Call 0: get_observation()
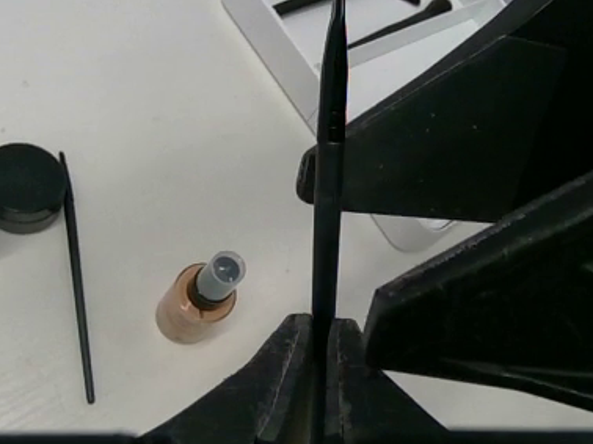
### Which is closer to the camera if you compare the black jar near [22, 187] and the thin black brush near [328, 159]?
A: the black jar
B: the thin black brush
B

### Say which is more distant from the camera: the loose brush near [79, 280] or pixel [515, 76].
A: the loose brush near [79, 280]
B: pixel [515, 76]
A

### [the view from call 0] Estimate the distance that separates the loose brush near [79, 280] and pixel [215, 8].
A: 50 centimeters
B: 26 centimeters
B

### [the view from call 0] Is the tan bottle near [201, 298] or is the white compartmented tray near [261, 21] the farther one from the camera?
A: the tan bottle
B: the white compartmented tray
B

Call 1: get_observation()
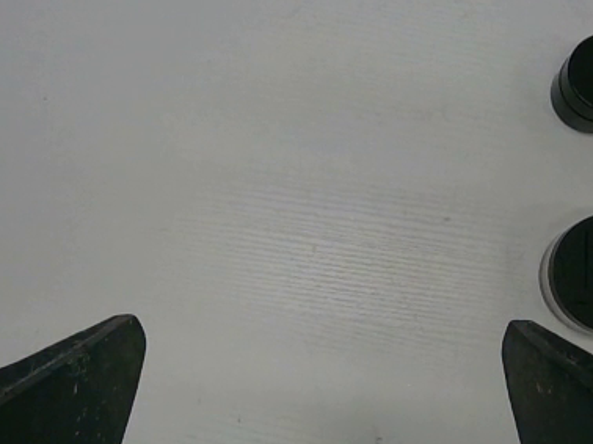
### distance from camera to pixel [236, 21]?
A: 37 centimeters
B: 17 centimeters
A

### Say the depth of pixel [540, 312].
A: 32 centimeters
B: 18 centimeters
A

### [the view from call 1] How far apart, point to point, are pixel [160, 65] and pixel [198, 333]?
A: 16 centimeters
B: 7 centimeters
A

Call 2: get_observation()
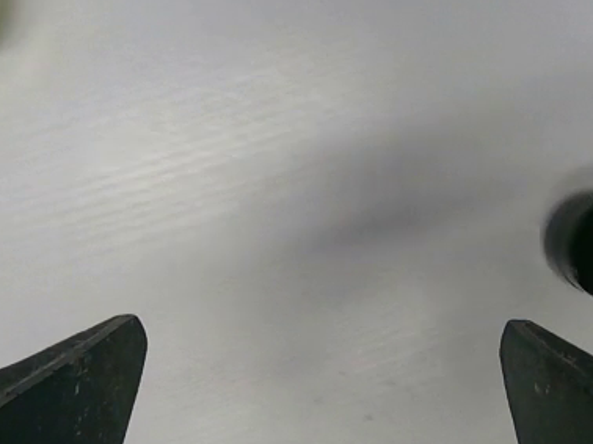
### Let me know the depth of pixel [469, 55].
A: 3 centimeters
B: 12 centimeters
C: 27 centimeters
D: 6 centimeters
C

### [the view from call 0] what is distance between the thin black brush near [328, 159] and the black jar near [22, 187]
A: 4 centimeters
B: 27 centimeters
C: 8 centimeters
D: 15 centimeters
B

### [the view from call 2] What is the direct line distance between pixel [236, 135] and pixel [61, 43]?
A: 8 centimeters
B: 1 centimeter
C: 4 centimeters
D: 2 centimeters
A

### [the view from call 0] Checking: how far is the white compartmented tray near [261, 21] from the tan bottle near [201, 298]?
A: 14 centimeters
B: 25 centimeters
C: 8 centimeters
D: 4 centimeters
B

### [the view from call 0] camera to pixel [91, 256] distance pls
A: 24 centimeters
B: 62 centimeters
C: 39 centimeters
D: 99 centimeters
C

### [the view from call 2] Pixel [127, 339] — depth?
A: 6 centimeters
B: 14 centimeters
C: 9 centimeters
B

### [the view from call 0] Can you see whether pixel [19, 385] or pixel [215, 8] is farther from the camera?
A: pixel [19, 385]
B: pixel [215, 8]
B

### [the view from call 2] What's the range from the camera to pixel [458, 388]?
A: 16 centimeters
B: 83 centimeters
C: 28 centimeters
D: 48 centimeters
C

